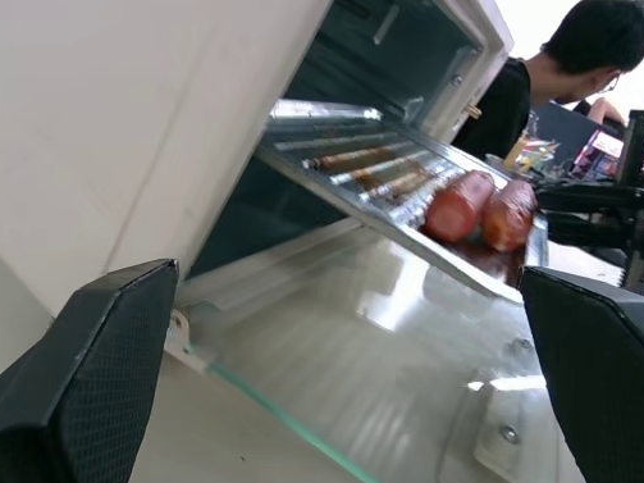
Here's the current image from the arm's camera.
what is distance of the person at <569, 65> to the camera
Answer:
970 millimetres
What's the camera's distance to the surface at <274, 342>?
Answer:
257 millimetres
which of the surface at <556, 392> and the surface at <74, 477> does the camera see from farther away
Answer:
the surface at <556, 392>
